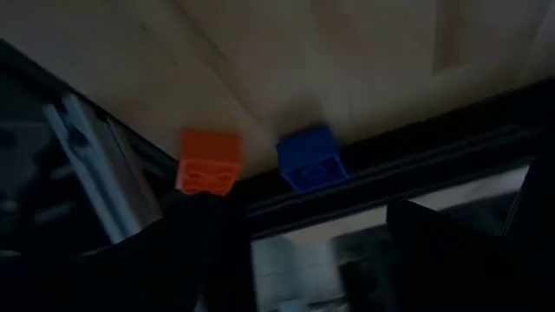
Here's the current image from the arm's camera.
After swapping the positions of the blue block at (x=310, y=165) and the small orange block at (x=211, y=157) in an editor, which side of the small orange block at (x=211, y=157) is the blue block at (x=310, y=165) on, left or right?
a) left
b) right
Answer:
a
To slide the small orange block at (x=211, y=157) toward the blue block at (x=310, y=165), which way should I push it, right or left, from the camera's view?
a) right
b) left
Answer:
a
